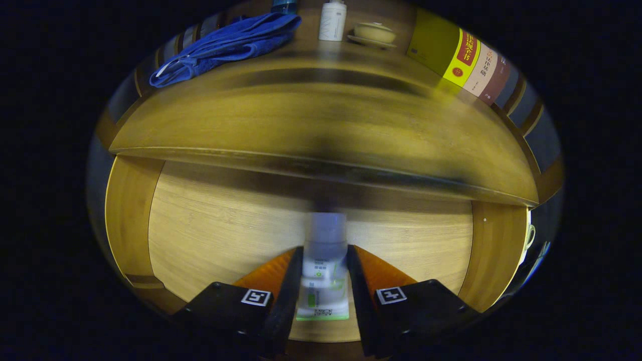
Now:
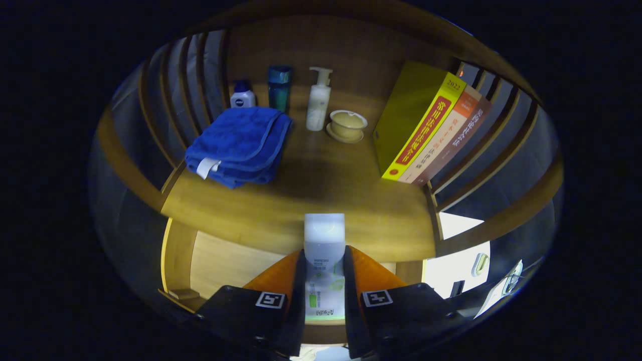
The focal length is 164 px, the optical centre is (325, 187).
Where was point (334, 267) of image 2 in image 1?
moved
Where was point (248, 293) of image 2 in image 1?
on the gripper
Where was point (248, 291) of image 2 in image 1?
on the gripper
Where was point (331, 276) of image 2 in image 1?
moved
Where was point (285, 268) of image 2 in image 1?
on the gripper
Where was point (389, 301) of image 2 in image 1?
on the gripper
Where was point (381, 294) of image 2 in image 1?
on the gripper
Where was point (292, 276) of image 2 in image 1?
on the gripper
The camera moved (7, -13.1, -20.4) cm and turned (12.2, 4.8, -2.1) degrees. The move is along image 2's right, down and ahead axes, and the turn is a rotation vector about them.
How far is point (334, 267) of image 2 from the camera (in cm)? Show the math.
In image 1: it moved, so can't triangulate
Depth ≈ 12.4 cm
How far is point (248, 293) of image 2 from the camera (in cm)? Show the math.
In image 1: it moves with the camera, so can't triangulate
Depth ≈ 6.1 cm
